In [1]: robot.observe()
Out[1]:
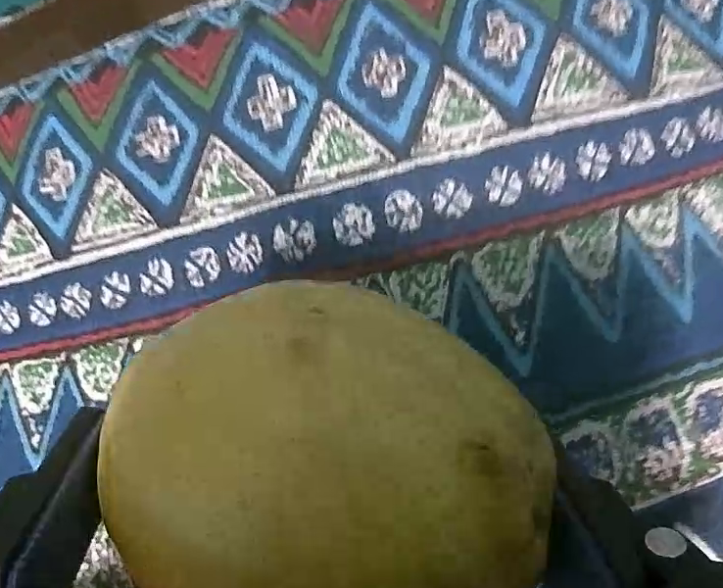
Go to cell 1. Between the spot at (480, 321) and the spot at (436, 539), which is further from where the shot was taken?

the spot at (480, 321)

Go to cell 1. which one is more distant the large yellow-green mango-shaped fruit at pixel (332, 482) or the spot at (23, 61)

the spot at (23, 61)

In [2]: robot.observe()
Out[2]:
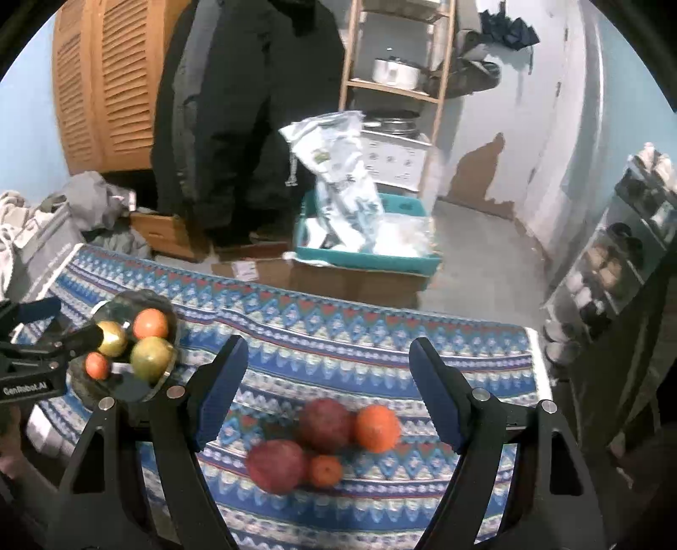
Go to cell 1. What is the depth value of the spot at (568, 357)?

around 14.9 cm

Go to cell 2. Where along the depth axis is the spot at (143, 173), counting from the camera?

around 85.3 cm

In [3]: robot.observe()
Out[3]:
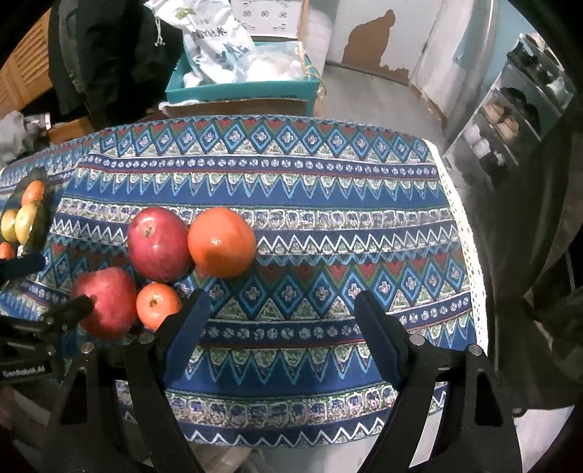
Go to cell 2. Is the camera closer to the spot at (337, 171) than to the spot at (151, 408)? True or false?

false

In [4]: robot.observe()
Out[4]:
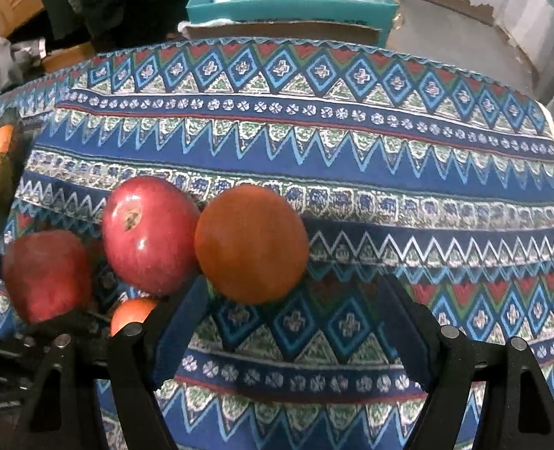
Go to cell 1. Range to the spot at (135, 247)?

around 17.0 cm

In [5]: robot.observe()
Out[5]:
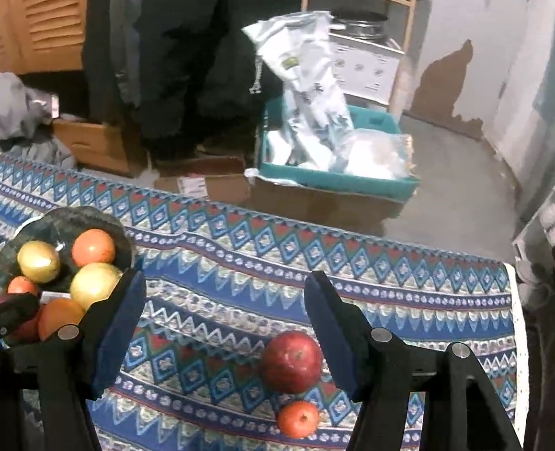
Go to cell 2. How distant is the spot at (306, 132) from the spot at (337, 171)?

around 12.4 cm

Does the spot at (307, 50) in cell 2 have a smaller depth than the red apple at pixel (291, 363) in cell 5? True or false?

false

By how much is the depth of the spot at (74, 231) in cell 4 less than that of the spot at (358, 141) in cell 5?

42.5 cm

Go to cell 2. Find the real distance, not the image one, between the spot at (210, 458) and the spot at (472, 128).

around 180.3 cm

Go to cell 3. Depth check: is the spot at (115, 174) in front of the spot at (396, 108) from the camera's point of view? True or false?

true

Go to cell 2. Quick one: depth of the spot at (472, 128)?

around 122.4 cm

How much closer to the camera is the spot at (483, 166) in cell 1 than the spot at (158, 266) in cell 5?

21.0 cm

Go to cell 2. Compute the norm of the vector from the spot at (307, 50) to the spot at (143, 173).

around 82.9 cm

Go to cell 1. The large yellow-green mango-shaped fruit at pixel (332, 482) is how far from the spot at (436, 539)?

around 1.8 cm

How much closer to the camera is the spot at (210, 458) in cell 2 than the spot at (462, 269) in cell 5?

18.2 cm

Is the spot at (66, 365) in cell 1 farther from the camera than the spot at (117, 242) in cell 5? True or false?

false

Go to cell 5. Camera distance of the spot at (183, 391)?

around 28.1 cm

